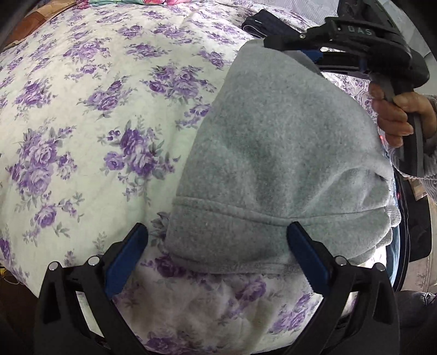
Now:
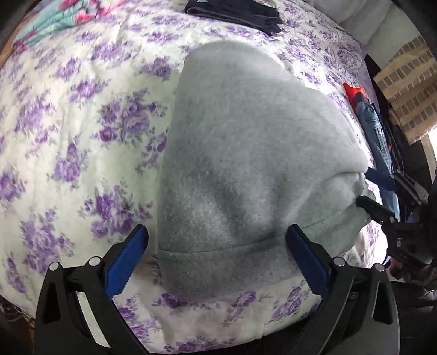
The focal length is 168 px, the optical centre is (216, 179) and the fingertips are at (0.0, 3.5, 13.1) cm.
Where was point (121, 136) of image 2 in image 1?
[169, 93]
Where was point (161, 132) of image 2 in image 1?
[207, 103]
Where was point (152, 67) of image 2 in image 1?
[209, 55]
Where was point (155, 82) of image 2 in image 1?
[209, 67]
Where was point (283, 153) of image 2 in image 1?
[315, 131]
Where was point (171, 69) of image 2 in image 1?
[224, 63]
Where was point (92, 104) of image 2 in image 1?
[148, 61]
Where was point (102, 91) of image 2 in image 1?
[160, 56]
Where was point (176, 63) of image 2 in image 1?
[230, 60]
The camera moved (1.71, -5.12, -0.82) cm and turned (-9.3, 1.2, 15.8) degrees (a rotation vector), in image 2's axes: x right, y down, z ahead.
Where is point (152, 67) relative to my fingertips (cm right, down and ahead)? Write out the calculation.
In image 1: (209, 55)
Lens distortion: too large to triangulate
Depth by eye ≈ 17.2 cm
Right of the camera ≈ -8.4 cm
Down from the camera ≈ -14.7 cm
From the fingertips = (right, down, depth) - fingertips = (-8.4, -14.7, 17.2) - (0.0, 3.5, 13.1) = (-8.4, -18.2, 4.1) cm
Between the fingers? no
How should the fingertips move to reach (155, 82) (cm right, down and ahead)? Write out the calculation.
In image 1: (209, 67)
Lens distortion: too large to triangulate
Depth by eye ≈ 16.6 cm
Right of the camera ≈ -7.2 cm
Down from the camera ≈ -11.5 cm
From the fingertips = (right, down, depth) - fingertips = (-7.2, -11.5, 16.6) - (0.0, 3.5, 13.1) = (-7.2, -15.0, 3.5) cm
Between the fingers? no
